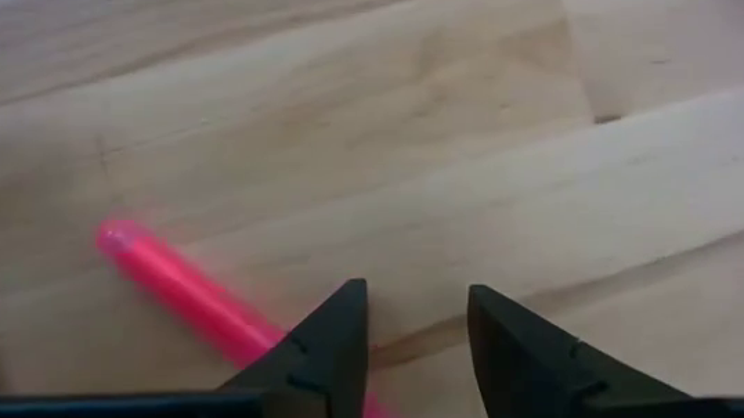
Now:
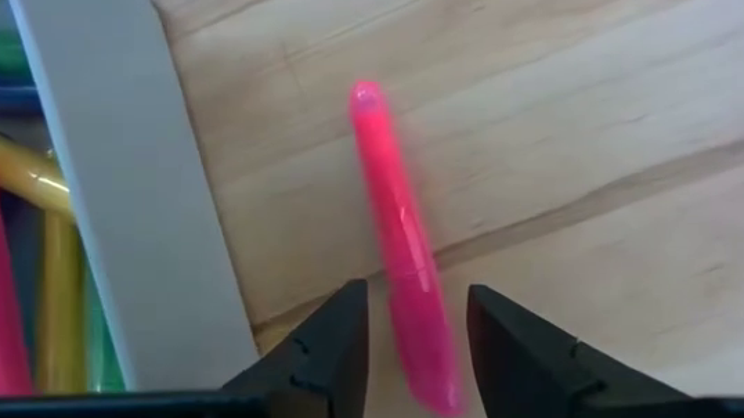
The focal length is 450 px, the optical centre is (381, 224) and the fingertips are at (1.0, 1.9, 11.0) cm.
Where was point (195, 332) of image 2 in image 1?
out of view
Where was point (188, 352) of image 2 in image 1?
out of view
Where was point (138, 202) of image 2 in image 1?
out of view
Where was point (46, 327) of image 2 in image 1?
out of view
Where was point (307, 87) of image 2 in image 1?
[122, 190]
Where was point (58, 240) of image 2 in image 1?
out of view
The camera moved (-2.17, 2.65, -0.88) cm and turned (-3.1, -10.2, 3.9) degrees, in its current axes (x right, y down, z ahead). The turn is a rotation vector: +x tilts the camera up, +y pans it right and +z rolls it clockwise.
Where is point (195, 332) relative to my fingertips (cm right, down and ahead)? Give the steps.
In image 1: out of view, so can't triangulate
Depth by eye ≈ 9.9 cm
Right of the camera = (x - centre x) × depth / focal length = (195 - 381) × 9.9 / 450 = -4.1 cm
Down from the camera = (y - centre y) × depth / focal length = (332 - 224) × 9.9 / 450 = 2.4 cm
From the fingertips = (right, down, depth) - fingertips = (-4.1, 2.4, 9.9) - (1.0, 1.9, 11.0) = (-5.1, 0.5, -1.1) cm
Would closing now pinch that exact spot? no
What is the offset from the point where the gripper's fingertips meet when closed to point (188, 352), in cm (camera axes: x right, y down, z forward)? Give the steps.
In image 1: out of view, so can't triangulate
Depth by eye ≈ 9.5 cm
Right of the camera = (x - centre x) × depth / focal length = (188 - 381) × 9.5 / 450 = -4.1 cm
Down from the camera = (y - centre y) × depth / focal length = (352 - 224) × 9.5 / 450 = 2.7 cm
From the fingertips = (right, down, depth) - fingertips = (-4.1, 2.7, 9.5) - (1.0, 1.9, 11.0) = (-5.1, 0.8, -1.5) cm
Would closing now pinch that exact spot? no
